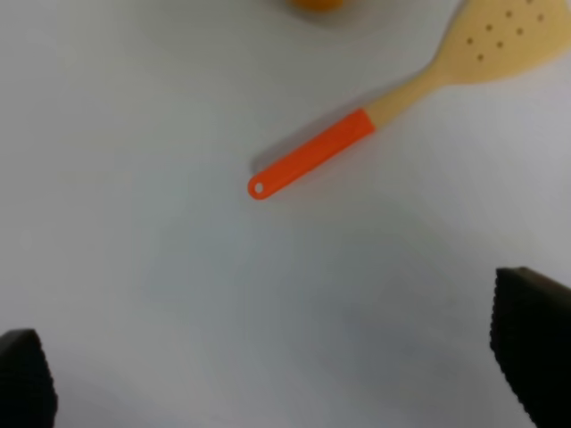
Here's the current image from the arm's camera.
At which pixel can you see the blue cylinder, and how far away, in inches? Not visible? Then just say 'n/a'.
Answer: n/a
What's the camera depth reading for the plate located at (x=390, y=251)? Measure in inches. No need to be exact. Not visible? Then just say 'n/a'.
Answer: n/a
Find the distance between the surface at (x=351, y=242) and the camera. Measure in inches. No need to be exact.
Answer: Approximately 11 in.
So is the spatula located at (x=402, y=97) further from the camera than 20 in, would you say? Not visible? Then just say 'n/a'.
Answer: No.
